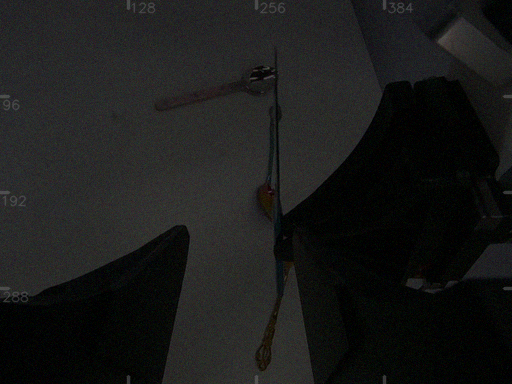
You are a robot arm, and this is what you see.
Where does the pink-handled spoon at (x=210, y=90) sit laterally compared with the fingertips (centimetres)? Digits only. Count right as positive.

-5.5

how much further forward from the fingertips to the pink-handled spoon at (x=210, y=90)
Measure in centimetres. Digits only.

30.3

